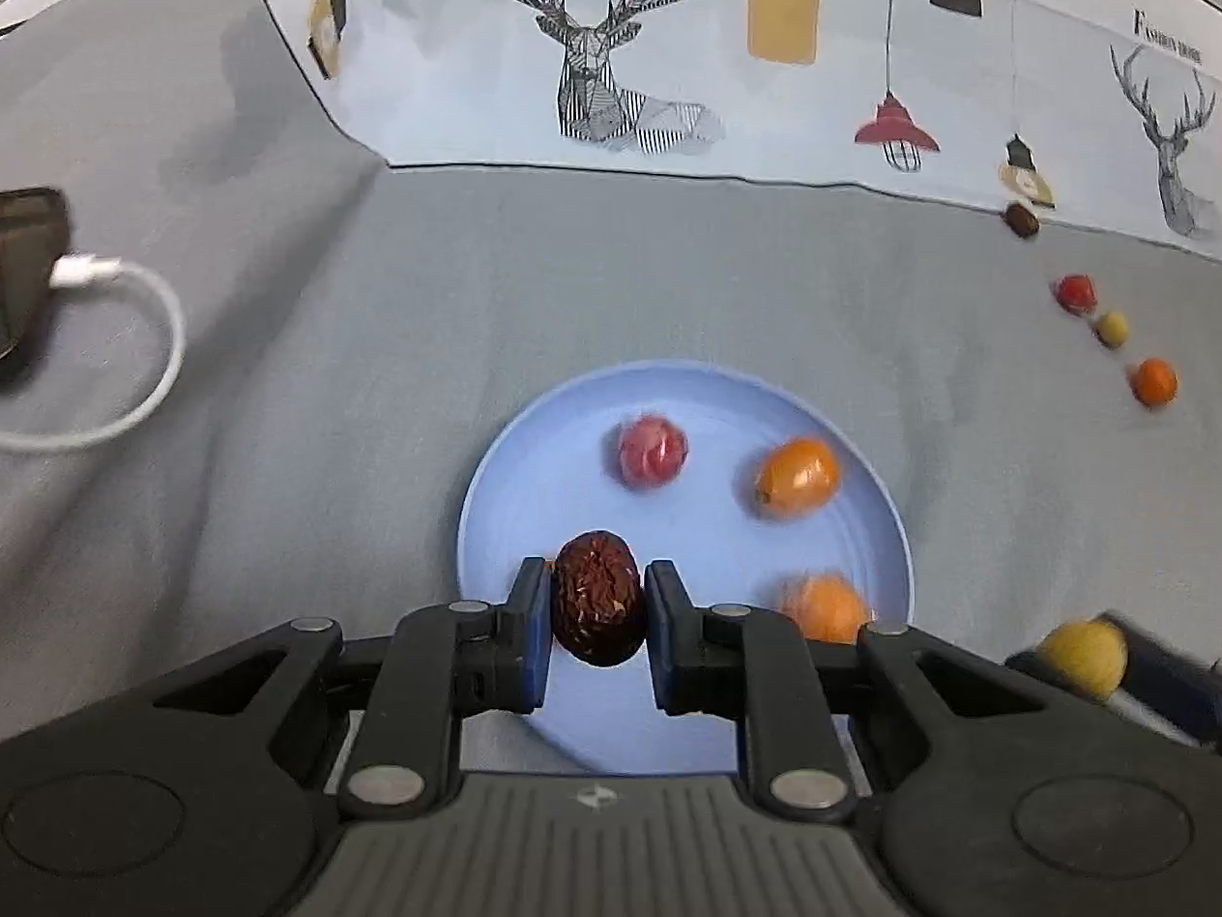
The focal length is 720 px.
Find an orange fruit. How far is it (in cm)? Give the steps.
Position in the image: (801, 474)
Opposite edges: (780, 447), (812, 510)
Span in the image = √((812 - 780)² + (510 - 447)²) = 71 px
Physical span ≈ 3.4 cm
Depth = focal length · physical span / span in the image = 720 · 3.4 / 71 = 34.5 cm
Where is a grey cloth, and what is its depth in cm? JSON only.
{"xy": [371, 317], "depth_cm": 37.6}
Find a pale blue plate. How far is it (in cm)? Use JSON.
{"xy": [543, 483], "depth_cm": 33.0}
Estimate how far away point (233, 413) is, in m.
0.300
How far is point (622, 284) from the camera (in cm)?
42.3
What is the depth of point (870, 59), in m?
0.535
